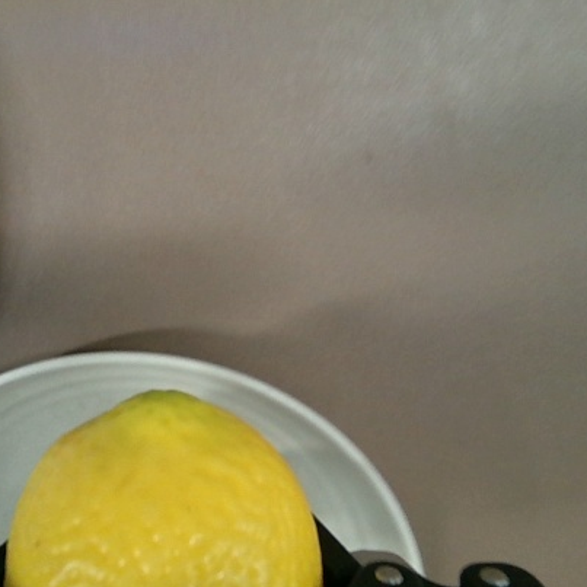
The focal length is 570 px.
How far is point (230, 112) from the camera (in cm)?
18.6
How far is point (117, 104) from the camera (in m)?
0.186
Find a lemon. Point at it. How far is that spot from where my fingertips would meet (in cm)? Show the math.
Where the fingertips would meet: pixel (179, 507), depth ≈ 16.4 cm
Lemon: pixel (165, 529), depth ≈ 9.7 cm
Forward = object depth − fingertip depth = 9.7 − 16.4 = -6.7 cm
Right of the fingertips ≈ 0.2 cm
Down from the fingertips ≈ -2.1 cm
Distance = √(forward² + right² + down²) = √((-6.7)² + 0.2² + (-2.1)²) = 7.0 cm
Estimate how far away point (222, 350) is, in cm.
20.4
